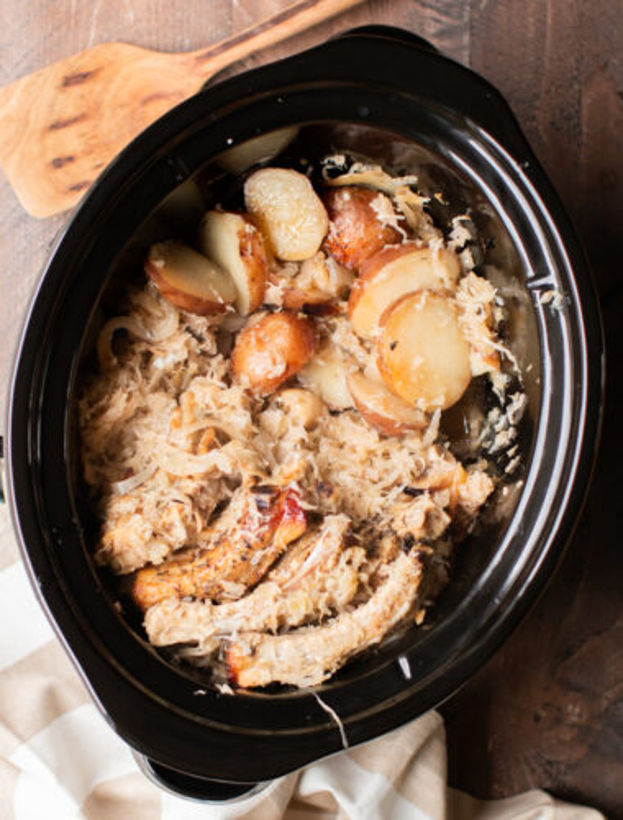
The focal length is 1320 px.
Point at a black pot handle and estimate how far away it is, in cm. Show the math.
Position in the image: (195, 784)
Edge pixels: (138, 766), (259, 791)
Size in the image = sqrt((259 - 138)^2 + (791 - 766)^2) = 124 px
True size ≈ 5.9 cm
Distance = focal length * true size / size in the image = 1320 * 5.9 / 124 = 62.8 cm
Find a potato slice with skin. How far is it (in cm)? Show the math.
Position in the image: (423, 351)
Edge pixels: (410, 294), (436, 407)
Size in the image = sqrt((436 - 410)^2 + (407 - 294)^2) = 116 px
True size ≈ 5.7 cm
Distance = focal length * true size / size in the image = 1320 * 5.7 / 116 = 64.9 cm
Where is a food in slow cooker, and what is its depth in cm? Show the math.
Position in the image: (295, 425)
Edge pixels: (217, 681), (369, 164)
Size in the image = sqrt((369 - 217)^2 + (681 - 164)^2) = 539 px
True size ≈ 26.2 cm
Distance = focal length * true size / size in the image = 1320 * 26.2 / 539 = 64.2 cm
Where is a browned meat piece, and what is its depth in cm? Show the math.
Position in the image: (271, 599)
Edge pixels: (153, 643), (364, 555)
Size in the image = sqrt((364 - 153)^2 + (643 - 555)^2) = 229 px
True size ≈ 10.9 cm
Distance = focal length * true size / size in the image = 1320 * 10.9 / 229 = 62.8 cm
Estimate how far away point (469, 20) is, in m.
0.712
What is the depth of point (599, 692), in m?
0.733
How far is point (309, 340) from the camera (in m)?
0.649
